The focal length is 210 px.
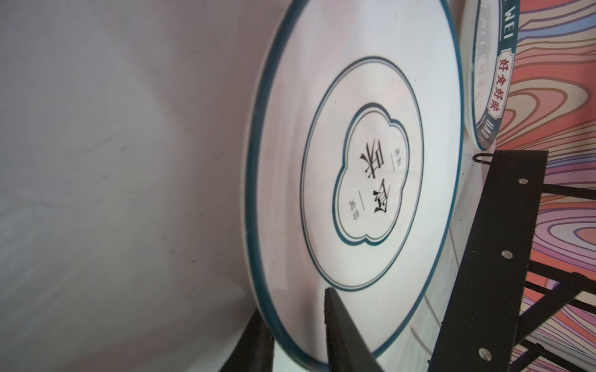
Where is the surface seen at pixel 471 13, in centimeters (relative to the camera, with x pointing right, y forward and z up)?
(14.5, 17.6, 13.4)

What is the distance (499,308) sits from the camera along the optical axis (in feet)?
0.64

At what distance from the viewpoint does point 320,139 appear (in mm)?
98

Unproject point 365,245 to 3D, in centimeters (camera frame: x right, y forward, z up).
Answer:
(4.3, 13.9, -3.9)

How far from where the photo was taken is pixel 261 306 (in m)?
0.08

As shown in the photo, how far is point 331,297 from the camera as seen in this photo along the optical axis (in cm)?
8.5

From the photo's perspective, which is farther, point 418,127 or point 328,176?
point 418,127

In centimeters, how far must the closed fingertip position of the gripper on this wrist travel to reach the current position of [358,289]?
6.2

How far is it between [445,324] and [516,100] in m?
0.42

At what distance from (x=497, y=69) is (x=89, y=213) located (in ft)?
1.38

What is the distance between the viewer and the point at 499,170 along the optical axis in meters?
0.27

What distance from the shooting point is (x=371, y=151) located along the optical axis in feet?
0.42

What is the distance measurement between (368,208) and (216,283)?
0.315ft

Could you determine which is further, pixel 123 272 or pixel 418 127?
pixel 418 127

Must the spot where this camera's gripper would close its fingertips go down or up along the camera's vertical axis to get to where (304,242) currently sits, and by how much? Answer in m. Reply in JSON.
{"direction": "up", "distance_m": 0.023}

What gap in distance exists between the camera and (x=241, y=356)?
59 millimetres

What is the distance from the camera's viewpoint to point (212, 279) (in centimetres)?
7.8

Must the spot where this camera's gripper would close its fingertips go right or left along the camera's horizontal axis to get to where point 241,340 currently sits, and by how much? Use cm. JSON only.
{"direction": "left", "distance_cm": 1.8}

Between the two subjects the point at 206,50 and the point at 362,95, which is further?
the point at 362,95

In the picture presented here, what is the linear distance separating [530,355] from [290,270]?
0.50 metres

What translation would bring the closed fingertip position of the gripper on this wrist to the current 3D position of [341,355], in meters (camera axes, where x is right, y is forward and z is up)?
(0.013, -0.033, 0.004)

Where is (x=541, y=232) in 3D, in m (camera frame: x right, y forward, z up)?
(0.574, 0.496, -0.112)

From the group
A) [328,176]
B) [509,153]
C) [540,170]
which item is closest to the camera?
[328,176]

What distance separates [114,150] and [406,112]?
15.6cm

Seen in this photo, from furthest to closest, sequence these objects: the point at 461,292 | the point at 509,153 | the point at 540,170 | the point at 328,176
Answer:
the point at 509,153 > the point at 540,170 > the point at 461,292 > the point at 328,176

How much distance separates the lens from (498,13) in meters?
0.26

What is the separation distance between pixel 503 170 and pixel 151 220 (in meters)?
0.37
